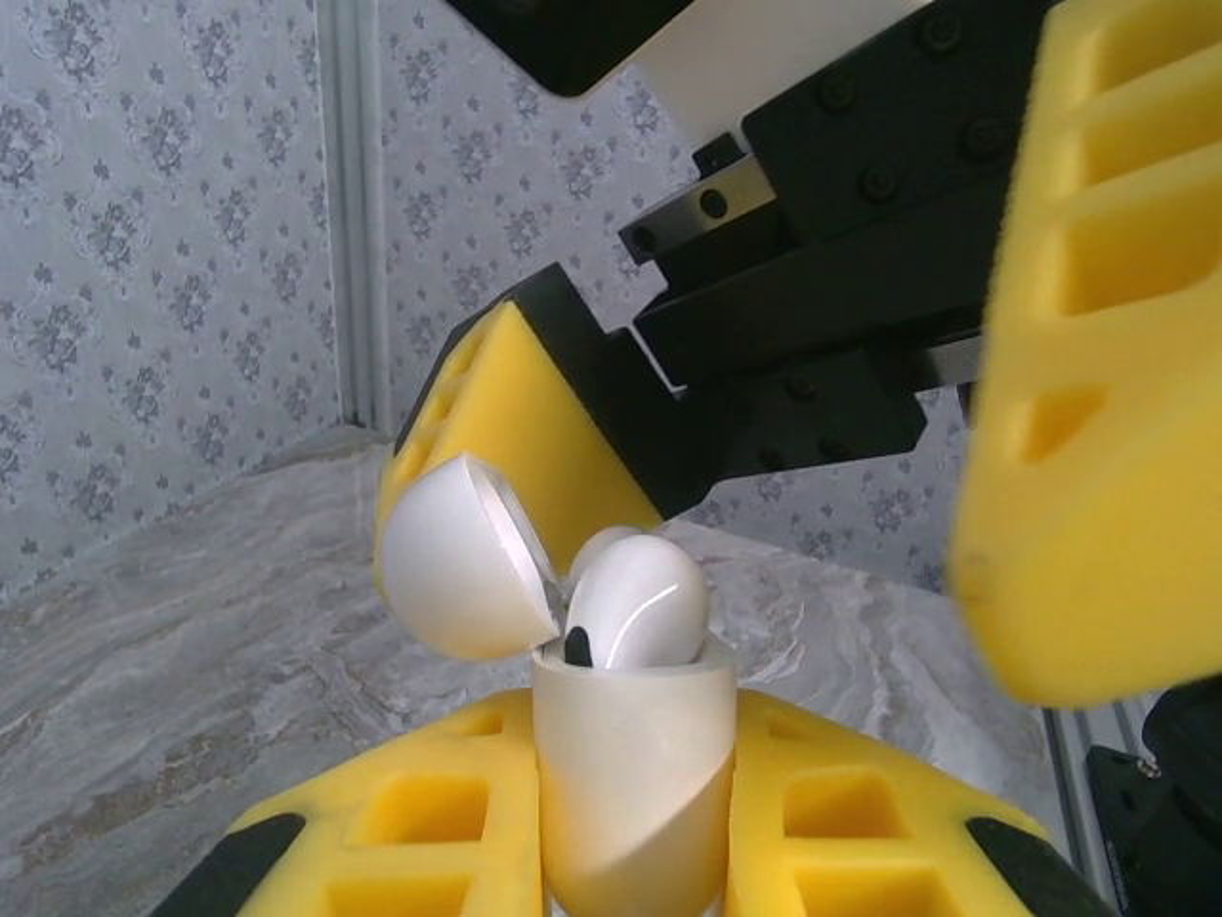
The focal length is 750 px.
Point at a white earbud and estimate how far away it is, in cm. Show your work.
Pixel: (638, 610)
Endpoints: (574, 595), (706, 610)
Apparent size = √((706 − 574)² + (610 − 595)²) = 133 px
Physical size ≈ 1.4 cm
Distance from the camera = focal length × physical size / apparent size = 750 × 1.4 / 133 = 7.9 cm
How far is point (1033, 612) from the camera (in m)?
0.048
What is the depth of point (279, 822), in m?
0.061
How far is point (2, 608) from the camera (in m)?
0.517
